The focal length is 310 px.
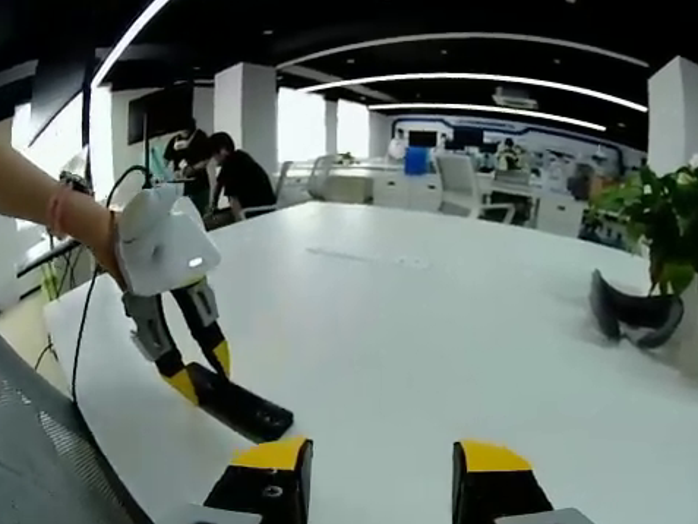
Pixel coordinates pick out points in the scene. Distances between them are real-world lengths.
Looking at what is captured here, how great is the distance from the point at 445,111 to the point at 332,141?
2140 mm

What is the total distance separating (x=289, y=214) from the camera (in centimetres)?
113.8

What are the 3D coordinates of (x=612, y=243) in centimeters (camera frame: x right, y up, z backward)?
(279.8, 28.7, -241.8)

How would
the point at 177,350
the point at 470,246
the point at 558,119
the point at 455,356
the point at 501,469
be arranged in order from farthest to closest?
the point at 558,119
the point at 470,246
the point at 455,356
the point at 177,350
the point at 501,469

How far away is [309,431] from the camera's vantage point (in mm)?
239

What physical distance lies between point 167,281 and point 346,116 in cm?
561.7

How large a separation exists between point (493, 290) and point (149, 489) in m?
0.553

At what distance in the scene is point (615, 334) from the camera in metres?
0.308

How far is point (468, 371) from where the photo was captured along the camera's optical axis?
0.995 ft

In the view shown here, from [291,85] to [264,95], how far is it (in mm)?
1162

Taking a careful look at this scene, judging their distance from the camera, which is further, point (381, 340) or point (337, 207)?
point (337, 207)

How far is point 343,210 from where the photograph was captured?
1.183 meters

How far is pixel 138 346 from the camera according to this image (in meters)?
0.219

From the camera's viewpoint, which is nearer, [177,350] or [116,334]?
[177,350]

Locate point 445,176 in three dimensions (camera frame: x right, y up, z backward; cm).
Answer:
(71.6, 66.2, -219.6)

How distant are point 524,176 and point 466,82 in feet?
8.750

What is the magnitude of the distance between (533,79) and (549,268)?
4.502 m

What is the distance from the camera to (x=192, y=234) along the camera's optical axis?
0.664ft

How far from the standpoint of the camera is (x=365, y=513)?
16.1 centimetres

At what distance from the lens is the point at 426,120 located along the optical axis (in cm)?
516.2

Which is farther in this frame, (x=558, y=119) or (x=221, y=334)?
(x=558, y=119)

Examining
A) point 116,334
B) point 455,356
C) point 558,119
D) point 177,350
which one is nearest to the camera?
point 177,350

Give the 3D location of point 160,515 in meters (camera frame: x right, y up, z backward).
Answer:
(-0.152, -0.183, -0.139)
